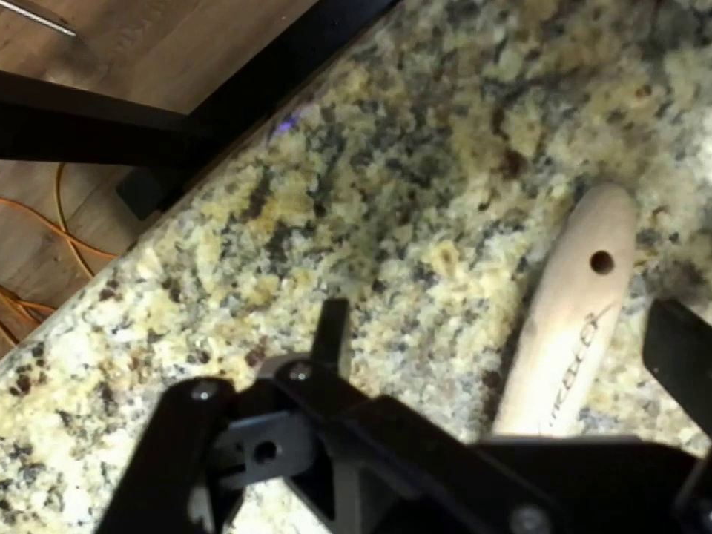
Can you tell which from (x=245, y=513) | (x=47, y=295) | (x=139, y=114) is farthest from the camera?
(x=47, y=295)

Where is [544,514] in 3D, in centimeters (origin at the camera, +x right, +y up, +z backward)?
(2.4, -3.2, -6.9)

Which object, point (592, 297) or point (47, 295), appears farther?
point (47, 295)

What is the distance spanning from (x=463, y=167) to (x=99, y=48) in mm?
1127

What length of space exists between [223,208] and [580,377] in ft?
0.380

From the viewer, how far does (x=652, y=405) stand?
0.513 feet

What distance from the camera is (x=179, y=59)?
105.4 centimetres

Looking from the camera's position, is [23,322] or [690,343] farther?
[23,322]

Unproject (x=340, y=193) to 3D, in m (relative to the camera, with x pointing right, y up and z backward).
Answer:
(-0.005, 0.022, -0.166)

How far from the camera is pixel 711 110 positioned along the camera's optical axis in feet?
0.468

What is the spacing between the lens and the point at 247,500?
0.611 ft

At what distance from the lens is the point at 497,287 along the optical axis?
0.527ft

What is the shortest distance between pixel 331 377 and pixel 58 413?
0.128m

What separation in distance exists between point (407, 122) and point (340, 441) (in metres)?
0.100

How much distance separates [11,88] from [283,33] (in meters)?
0.482

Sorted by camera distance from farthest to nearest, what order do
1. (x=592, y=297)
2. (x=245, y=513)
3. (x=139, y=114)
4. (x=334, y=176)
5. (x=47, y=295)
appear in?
(x=47, y=295)
(x=139, y=114)
(x=245, y=513)
(x=334, y=176)
(x=592, y=297)

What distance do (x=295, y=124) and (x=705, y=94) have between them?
0.382ft

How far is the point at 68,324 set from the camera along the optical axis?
19.0cm

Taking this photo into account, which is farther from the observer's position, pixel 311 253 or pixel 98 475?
pixel 98 475

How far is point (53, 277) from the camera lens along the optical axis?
117.7cm

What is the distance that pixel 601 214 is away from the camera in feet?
0.457

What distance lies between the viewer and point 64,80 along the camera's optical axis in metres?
1.104

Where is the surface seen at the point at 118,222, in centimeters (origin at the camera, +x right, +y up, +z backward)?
(-47.3, 8.8, -113.2)
